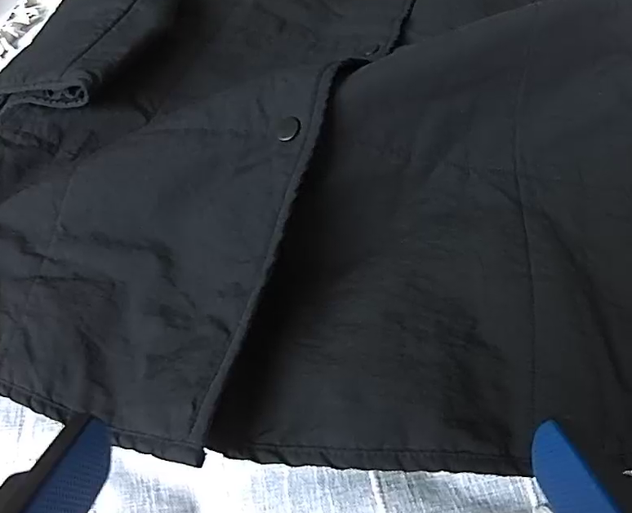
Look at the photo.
Question: If I'm looking through this camera, how far away is point (210, 385), in cm? Number only.
Answer: 20.5

Question: Kindly provide the distance between point (481, 447) and point (137, 33). Answer in cm. Number only.
Answer: 33.4

Question: From the camera, how far is point (479, 315), in cm? Number only.
Answer: 22.8

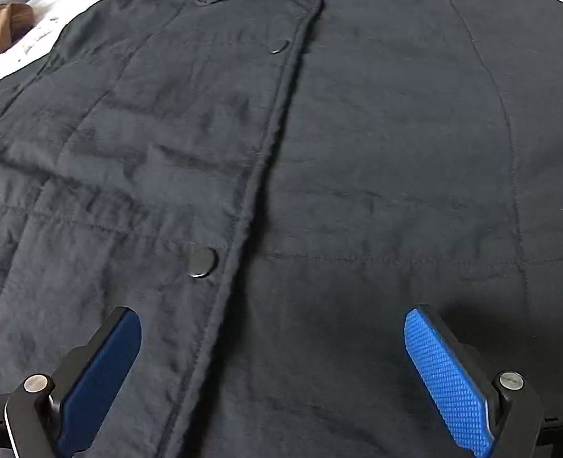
Question: If I'm looking through this camera, how far away is point (360, 116), in cm? Number only.
Answer: 16.8

Question: Kindly provide the distance between point (360, 116) and point (293, 77). Answer in cm. Number only.
Answer: 5.2

Question: From the camera, how far is point (254, 116), in cm? Number only.
Answer: 18.3

